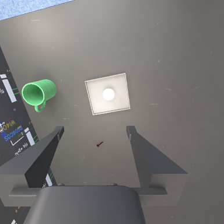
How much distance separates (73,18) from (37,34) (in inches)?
5.21

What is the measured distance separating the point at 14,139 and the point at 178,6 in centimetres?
85.3

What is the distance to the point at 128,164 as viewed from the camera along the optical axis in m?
0.608

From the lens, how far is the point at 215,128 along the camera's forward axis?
0.551 meters

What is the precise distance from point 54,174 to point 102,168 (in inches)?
9.54

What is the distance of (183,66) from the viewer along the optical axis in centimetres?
46.7

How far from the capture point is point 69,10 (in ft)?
1.312

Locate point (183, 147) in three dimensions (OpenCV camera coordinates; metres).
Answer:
(0.300, 0.149, 0.579)

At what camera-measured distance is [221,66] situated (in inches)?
18.53

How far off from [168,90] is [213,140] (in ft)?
0.966

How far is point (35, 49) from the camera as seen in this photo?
17.09 inches

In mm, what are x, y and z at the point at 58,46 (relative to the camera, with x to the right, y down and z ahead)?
(-182, -222, 433)

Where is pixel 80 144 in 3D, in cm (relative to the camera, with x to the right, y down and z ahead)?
(-14.1, 14.2, 56.7)

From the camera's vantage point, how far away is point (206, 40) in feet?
1.450

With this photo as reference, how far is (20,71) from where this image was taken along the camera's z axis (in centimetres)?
45.8

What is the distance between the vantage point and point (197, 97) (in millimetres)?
505
